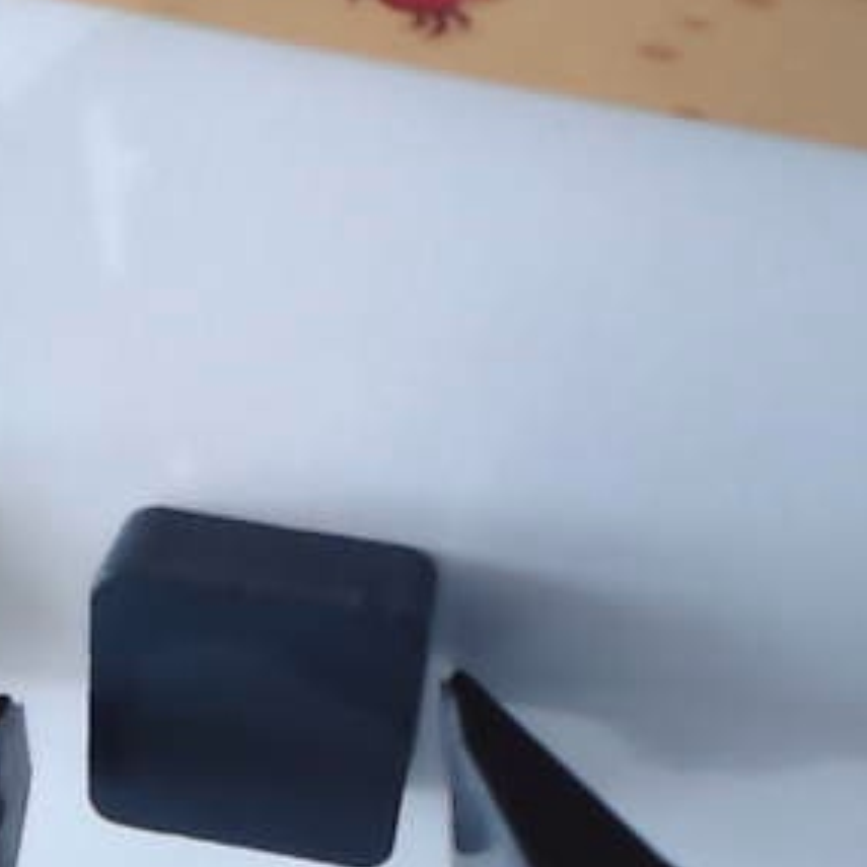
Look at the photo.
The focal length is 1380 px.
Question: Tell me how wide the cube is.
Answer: Around 32 mm, I'd say.

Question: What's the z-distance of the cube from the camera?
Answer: 133 mm from the camera.

